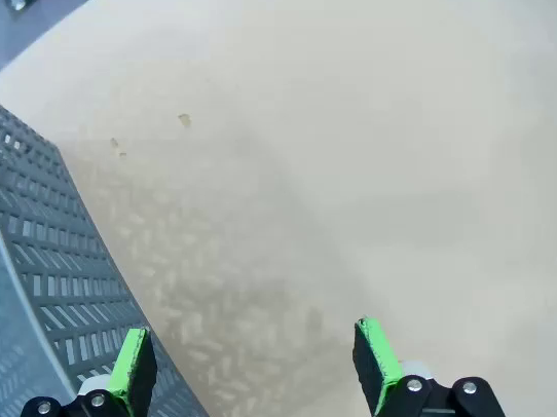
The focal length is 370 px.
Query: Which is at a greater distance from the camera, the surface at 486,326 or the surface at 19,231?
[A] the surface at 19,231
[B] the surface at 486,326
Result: B
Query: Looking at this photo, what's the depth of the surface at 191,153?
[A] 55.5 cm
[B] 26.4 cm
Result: B
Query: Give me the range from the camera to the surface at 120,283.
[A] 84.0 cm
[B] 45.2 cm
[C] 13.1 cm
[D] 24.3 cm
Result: D
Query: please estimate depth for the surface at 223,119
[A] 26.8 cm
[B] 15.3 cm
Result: A
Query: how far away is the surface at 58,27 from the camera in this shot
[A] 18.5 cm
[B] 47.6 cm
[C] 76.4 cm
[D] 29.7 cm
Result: D
